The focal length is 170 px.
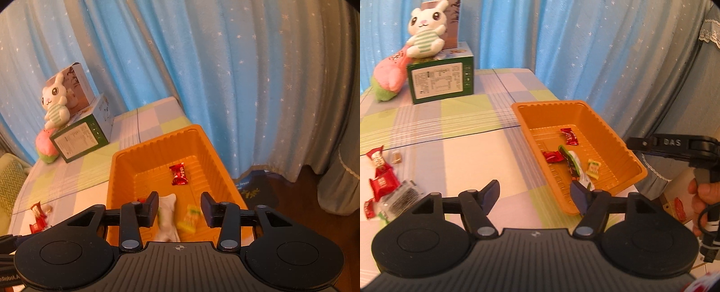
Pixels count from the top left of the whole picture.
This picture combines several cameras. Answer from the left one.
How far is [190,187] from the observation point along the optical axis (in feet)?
1.100

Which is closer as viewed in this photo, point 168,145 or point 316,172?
point 168,145

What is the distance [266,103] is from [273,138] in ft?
0.859

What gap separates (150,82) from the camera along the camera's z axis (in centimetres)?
76.1

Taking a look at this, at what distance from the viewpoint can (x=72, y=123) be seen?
18.67 inches

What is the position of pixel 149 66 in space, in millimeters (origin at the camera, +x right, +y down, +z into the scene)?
(-137, -405, 687)

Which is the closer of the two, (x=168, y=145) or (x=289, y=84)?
(x=168, y=145)

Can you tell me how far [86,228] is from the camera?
62mm

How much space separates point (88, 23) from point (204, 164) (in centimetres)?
73.1

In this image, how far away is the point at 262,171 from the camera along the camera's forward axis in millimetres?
1187

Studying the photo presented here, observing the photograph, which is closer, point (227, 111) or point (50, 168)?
point (50, 168)

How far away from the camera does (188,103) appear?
0.807 metres

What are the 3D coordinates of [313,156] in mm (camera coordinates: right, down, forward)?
(1008, 11, 974)

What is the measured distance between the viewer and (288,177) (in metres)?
1.038

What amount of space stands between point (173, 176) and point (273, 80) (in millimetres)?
712

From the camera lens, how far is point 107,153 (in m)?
0.509

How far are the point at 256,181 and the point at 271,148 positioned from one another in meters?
0.278

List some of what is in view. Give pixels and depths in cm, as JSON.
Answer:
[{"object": "orange ribbed plastic tray", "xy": [155, 143], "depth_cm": 38.0}, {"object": "long white-and-green snack packet", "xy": [167, 215], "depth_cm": 27.2}, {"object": "small yellow-green wrapped candy", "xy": [189, 219], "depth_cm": 27.4}, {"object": "red foil-wrapped sweet", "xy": [179, 175], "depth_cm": 35.0}]
